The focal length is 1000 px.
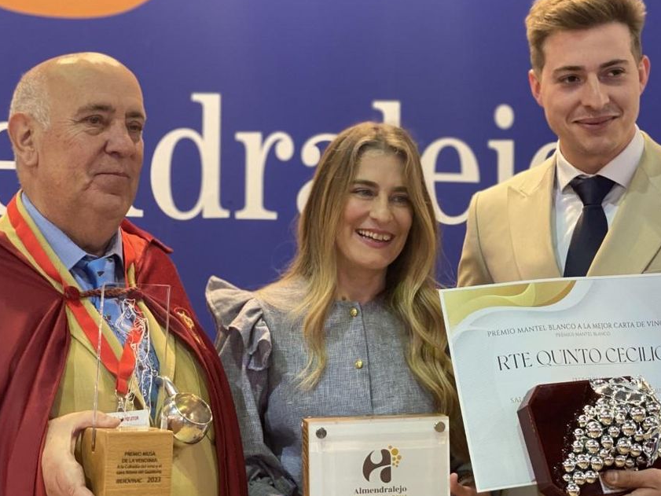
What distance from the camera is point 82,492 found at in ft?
6.89

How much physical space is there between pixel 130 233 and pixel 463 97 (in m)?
1.53

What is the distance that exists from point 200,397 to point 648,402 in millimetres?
1091

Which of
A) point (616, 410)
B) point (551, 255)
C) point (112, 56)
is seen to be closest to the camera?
point (616, 410)

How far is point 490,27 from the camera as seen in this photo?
380 centimetres

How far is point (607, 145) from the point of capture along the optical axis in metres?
2.49

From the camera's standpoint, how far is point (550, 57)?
2587 mm

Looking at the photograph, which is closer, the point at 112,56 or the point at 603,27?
the point at 603,27

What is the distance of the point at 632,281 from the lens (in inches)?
88.5

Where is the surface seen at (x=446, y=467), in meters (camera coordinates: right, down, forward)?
(0.26, 0.49, 2.22)

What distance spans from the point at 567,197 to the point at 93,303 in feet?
4.06

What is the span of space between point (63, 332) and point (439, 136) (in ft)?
6.07

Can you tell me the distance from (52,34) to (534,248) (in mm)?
2128

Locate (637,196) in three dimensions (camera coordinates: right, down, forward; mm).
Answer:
(761, -126, 2439)

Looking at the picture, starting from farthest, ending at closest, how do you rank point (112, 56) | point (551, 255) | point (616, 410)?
point (112, 56)
point (551, 255)
point (616, 410)

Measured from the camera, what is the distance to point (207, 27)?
12.3ft

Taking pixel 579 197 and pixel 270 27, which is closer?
pixel 579 197

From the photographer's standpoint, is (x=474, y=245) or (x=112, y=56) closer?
(x=474, y=245)

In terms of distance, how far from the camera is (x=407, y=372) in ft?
8.63

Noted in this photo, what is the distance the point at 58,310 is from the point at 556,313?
118 cm

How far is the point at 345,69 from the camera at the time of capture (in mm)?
3793

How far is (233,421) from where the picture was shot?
2.58 metres

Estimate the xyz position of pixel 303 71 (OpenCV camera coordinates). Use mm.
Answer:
(-101, -671, 3785)
